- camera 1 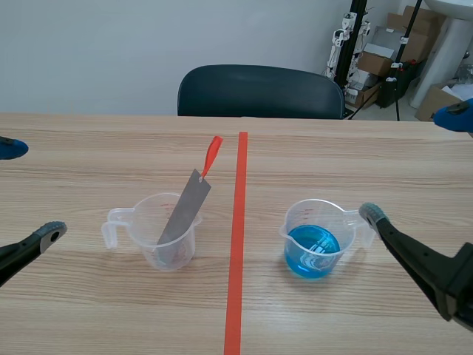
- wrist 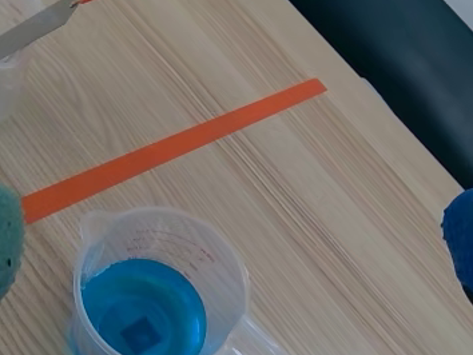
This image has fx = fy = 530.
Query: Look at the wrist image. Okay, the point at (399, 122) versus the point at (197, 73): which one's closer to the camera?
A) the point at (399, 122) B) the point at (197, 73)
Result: B
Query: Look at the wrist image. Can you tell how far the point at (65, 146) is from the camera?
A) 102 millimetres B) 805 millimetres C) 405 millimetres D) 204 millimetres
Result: C
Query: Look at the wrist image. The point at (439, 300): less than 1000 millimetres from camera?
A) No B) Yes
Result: B
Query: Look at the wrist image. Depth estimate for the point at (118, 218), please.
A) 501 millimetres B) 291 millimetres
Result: B
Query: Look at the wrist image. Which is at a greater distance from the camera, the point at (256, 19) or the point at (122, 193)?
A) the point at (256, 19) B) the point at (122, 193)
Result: A
